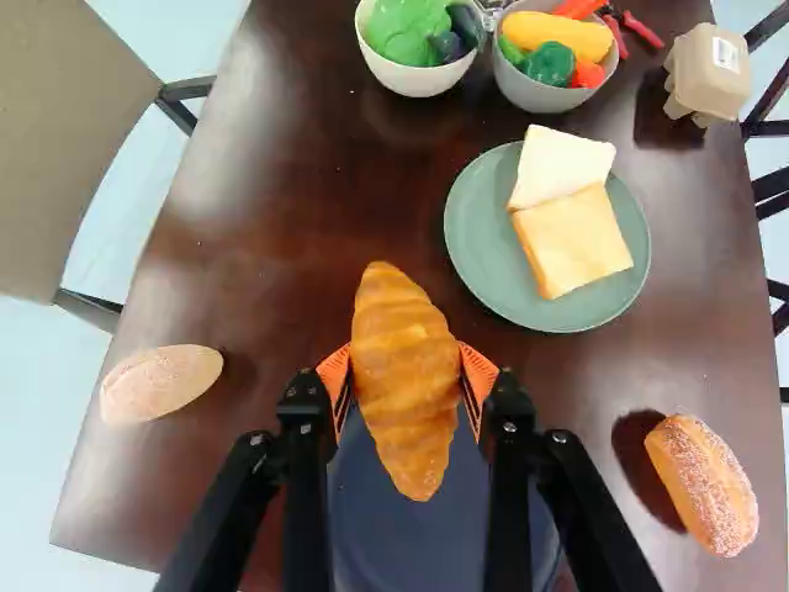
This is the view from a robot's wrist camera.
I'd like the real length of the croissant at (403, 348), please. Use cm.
13 cm.
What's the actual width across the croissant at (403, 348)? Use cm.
6 cm.
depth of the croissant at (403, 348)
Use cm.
16 cm.
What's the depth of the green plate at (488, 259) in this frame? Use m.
0.36 m.
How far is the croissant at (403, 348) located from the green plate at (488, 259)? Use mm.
241 mm.
